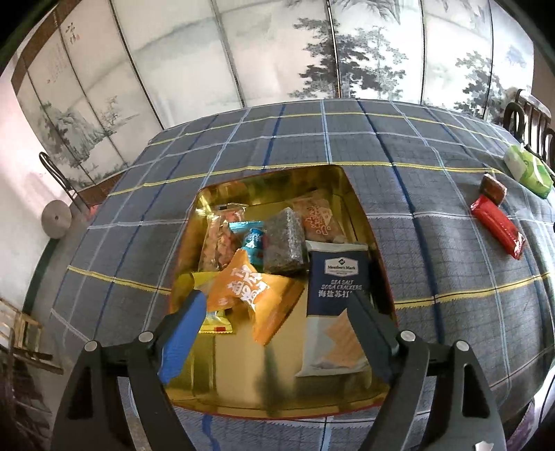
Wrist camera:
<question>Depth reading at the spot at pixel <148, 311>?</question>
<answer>about 21.6 centimeters</answer>
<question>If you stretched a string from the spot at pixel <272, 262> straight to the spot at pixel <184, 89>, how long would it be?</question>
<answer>about 115.0 centimeters</answer>
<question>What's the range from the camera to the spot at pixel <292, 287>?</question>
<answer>about 19.6 centimeters</answer>
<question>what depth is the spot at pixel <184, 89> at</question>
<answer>about 86.1 centimeters</answer>
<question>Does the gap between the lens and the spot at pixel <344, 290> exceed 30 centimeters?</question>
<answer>nope</answer>
